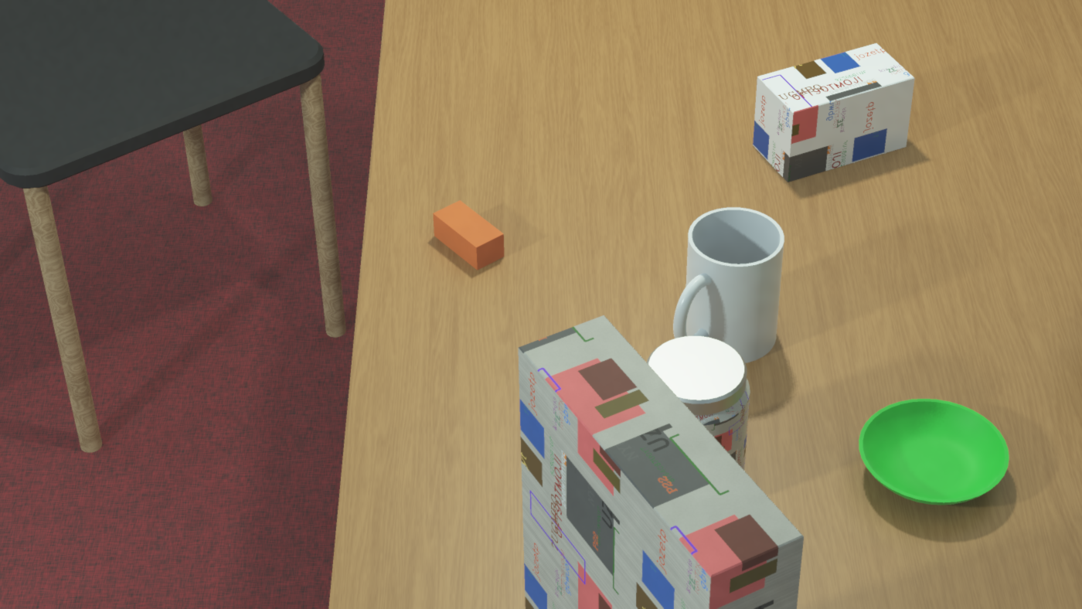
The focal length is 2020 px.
Operator: How far are the block at [468, 235] and the bowl at [933, 451] from each other, in metres? No need to be exact. Just the number.
Robot: 0.4
Operator: Please report the distance between the lens and the mug at [731, 288]. Measure in metres. No need to be exact. Just the number.
Robot: 1.6
Operator: Depth check: is the bowl at [933, 451] in front of the box at [832, 111] from the camera's point of view?
Robot: yep
